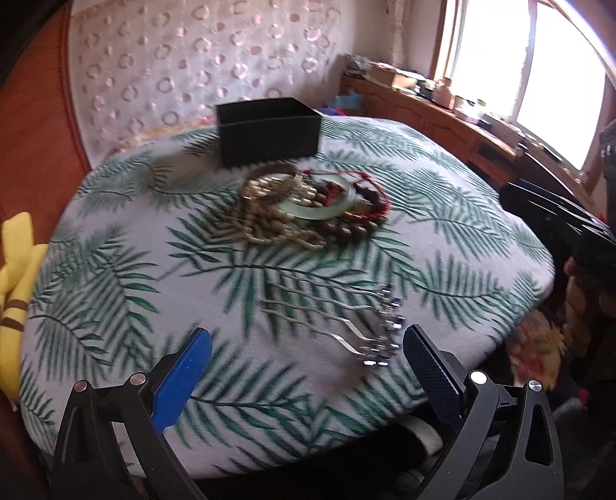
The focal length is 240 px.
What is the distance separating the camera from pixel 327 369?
13.1cm

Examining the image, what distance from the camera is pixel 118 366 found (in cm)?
11.1

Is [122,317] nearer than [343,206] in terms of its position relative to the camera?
Yes

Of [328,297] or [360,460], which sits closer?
[360,460]

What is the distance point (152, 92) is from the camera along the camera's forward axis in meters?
1.257

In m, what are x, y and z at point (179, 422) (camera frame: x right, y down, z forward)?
(-0.074, 0.093, 0.098)

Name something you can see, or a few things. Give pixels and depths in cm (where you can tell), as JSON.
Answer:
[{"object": "leaf-print cloth", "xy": [116, 269], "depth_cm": 15.9}, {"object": "black open box", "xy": [270, 131], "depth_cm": 24.3}, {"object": "yellow plush toy", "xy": [15, 277]}]

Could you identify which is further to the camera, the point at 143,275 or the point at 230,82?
the point at 230,82

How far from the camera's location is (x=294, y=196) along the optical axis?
0.215 meters

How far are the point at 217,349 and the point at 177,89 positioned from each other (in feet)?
7.146

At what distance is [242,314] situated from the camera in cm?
14.9

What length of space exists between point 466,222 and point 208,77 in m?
2.141

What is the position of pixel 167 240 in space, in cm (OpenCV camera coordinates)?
(-12.5, -1.9, 18.4)

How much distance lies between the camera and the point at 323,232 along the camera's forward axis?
0.638ft

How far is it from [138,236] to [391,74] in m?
1.933

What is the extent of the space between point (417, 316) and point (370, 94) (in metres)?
2.049

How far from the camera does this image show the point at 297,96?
180.5 centimetres

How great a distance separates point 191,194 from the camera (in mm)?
228
